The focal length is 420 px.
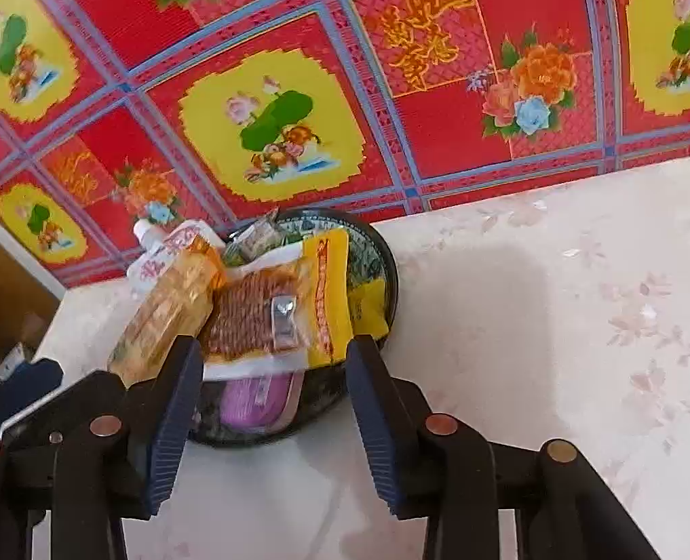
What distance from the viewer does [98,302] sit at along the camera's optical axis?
1.169 ft

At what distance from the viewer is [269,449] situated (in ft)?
0.68

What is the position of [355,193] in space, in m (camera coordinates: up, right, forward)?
(0.060, 0.008, 0.288)

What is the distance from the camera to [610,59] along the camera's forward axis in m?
0.18

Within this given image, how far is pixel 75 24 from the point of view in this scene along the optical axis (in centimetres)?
18.5

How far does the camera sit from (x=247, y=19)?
0.19 meters

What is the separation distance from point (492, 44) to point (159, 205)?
0.912ft

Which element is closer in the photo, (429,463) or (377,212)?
(429,463)

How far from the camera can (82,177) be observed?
11.67 inches

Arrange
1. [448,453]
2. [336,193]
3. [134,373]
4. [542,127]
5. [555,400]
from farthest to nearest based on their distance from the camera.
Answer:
[336,193]
[542,127]
[134,373]
[555,400]
[448,453]

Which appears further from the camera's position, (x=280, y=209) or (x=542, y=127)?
(x=280, y=209)

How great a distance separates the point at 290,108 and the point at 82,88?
152 millimetres

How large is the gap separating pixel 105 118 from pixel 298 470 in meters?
0.27

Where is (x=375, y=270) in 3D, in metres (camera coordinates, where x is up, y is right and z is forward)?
(0.006, 0.018, 0.245)

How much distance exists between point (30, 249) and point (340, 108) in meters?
0.40

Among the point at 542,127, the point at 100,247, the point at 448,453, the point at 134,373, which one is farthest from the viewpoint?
the point at 100,247

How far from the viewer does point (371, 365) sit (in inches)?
4.21

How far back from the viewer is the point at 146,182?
0.30 metres

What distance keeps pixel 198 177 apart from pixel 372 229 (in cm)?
13.7

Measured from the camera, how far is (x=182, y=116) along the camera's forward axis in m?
0.25

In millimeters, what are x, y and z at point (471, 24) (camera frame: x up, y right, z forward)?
(132, 73, 185)

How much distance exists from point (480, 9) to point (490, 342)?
171mm

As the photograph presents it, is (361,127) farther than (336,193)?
No
